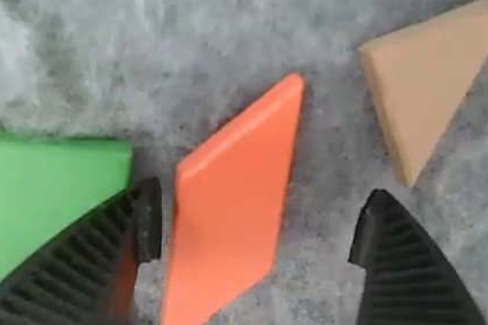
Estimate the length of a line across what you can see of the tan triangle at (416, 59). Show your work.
Actual size ≈ 2.2 cm
Endpoints: (379, 37), (469, 90)
Size in the image = sqrt((469 - 379)^2 + (90 - 37)^2) = 104 px
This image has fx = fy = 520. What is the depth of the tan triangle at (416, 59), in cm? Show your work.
Depth = focal length * actual size / size in the image = 520 * 2.2 / 104 = 11.0 cm
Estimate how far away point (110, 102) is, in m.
0.12
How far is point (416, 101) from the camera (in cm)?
11.3
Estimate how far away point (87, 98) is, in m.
0.12
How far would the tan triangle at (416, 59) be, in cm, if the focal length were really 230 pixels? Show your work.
Depth = focal length * actual size / size in the image = 230 * 2.2 / 104 = 4.9 cm
